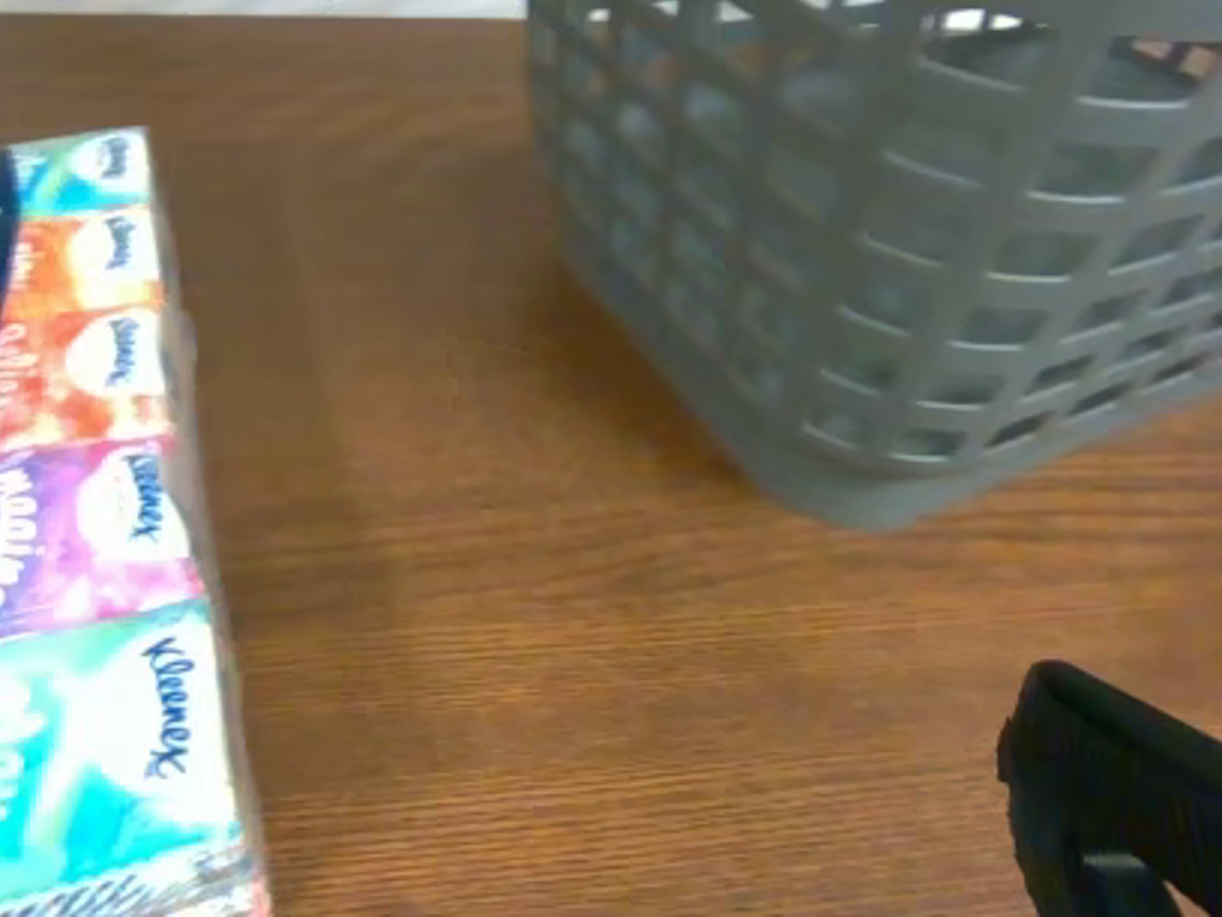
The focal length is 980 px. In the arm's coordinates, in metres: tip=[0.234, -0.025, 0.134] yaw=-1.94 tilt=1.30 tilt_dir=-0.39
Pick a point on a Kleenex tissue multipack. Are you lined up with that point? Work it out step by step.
Kleenex tissue multipack: at (37, 561)
Where the gripper would land, going straight down: below the picture
Offset right in the picture: about -0.100 m
Offset up in the picture: about 0.081 m
Picture right, in the arm's axes = (cos(yaw), sin(yaw)) = (cos(-1.94), sin(-1.94)) = (-0.361, -0.933)
Picture up, in the arm's axes = (-sin(yaw), cos(yaw)) = (0.933, -0.361)
Move = offset right * picture right + offset up * picture up = -0.100 * (-0.361, -0.933) + 0.081 * (0.933, -0.361) = (0.112, 0.064) m
Target = tip + move = (0.234, -0.025) + (0.112, 0.064) = (0.346, 0.039) m
Distance to move = sqrt(0.112^2 + 0.064^2) = 0.129 m
Lined up (within 0.02 m)? 0.129 >= 0.02, so no
